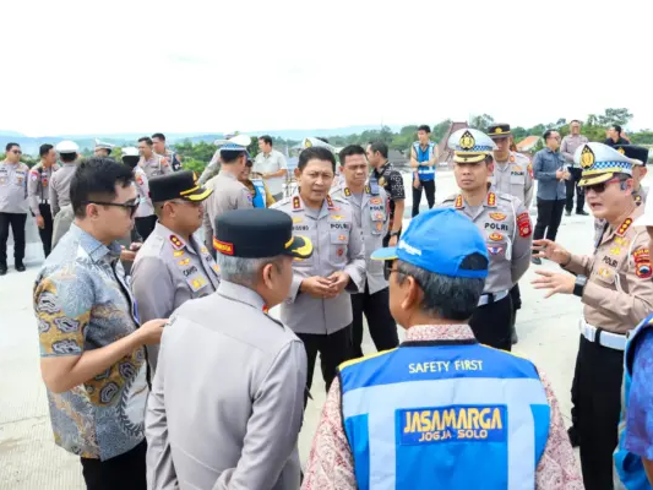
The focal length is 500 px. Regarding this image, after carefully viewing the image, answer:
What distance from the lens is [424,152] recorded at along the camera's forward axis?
30.1 ft

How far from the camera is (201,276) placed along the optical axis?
2.37m

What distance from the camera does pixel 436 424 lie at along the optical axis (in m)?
1.03

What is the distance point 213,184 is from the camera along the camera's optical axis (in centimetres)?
460

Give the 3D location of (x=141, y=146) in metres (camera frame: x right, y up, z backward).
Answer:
(-3.12, 1.66, -8.44)

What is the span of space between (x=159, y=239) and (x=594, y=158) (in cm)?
231

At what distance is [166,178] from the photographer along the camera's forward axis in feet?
7.90

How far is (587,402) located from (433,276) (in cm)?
178

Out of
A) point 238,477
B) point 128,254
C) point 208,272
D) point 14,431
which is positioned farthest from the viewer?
point 14,431

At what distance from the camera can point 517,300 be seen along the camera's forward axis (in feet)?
16.8

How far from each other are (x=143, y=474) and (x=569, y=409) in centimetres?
289

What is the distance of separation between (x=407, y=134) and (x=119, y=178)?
23770 millimetres

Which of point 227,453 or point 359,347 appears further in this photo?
point 359,347

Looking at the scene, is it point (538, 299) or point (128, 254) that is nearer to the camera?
point (128, 254)

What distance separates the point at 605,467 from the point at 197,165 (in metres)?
10.9

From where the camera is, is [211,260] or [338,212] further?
[338,212]

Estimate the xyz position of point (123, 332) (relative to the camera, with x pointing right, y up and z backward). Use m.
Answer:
(-0.80, -0.34, -1.96)

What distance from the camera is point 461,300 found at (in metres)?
1.15

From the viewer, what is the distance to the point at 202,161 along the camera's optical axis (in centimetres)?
1349

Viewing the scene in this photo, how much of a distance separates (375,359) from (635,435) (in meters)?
0.65

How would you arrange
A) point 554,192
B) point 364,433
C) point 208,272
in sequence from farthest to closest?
point 554,192 > point 208,272 > point 364,433

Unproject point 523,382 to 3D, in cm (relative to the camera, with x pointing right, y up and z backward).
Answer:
(43, -30, -108)

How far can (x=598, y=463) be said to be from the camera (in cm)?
239
